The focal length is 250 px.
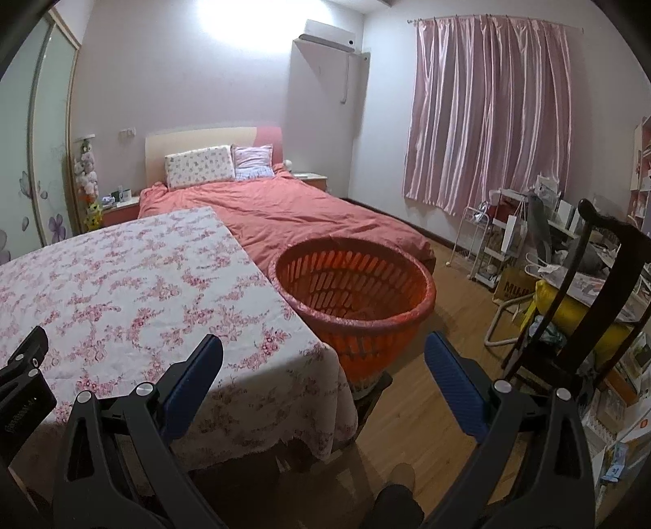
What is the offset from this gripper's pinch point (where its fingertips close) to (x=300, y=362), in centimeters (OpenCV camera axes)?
(-2.5, 5.3, 8.8)

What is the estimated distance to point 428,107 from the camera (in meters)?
2.054

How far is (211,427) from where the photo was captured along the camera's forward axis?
0.170 m

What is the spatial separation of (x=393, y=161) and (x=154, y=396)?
3.020m

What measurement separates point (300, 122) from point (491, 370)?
9.523ft

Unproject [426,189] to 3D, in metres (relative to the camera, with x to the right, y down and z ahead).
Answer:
(1.040, -0.780, 2.383)

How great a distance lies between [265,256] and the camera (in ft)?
2.874

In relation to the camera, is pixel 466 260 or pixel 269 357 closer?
pixel 269 357

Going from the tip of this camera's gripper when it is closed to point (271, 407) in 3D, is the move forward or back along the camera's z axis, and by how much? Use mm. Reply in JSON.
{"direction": "forward", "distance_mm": 83}

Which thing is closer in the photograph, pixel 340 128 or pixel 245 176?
pixel 245 176

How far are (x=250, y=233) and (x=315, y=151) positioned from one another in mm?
2149

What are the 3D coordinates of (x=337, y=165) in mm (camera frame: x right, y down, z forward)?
(142, -1293, 3103)

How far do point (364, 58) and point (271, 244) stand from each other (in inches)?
124.91

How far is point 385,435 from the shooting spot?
2.452ft

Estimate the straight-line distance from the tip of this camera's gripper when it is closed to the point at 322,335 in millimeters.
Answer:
167

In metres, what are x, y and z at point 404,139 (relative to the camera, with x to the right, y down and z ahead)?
(0.877, -1.405, 2.488)

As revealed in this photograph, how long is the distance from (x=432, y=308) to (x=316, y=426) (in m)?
0.217

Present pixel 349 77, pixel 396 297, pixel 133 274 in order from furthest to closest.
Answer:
pixel 349 77 > pixel 396 297 > pixel 133 274

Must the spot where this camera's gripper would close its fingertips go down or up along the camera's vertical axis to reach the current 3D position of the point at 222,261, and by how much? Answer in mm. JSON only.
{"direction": "up", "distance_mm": 41}

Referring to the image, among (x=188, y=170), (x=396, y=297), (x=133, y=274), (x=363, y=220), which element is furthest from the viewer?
(x=188, y=170)

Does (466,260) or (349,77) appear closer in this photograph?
(466,260)

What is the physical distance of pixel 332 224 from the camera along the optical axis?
1263 mm

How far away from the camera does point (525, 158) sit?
1464 millimetres

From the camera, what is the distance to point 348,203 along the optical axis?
1702mm

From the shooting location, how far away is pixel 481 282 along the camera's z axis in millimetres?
1757

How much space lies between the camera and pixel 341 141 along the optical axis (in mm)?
2986

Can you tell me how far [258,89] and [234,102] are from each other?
0.301 meters
